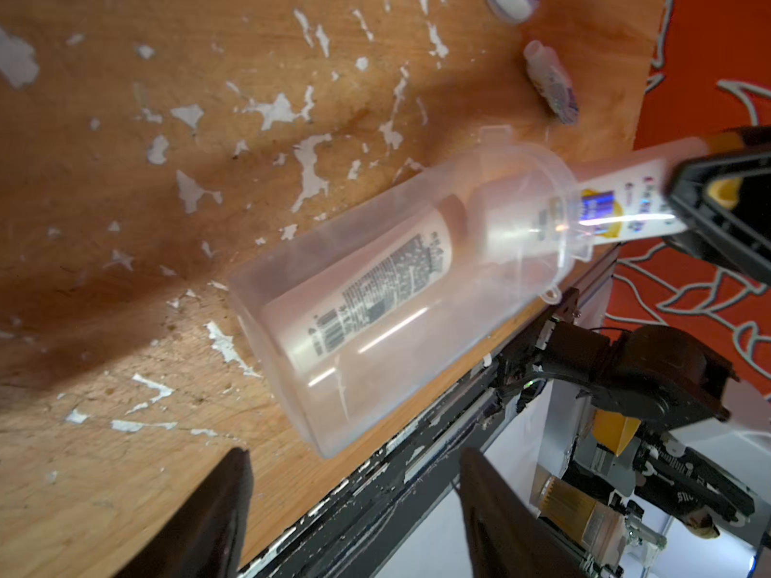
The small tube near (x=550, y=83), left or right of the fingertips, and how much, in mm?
145 right
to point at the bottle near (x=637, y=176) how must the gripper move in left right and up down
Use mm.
135 right / 60 up
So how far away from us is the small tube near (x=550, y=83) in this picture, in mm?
241
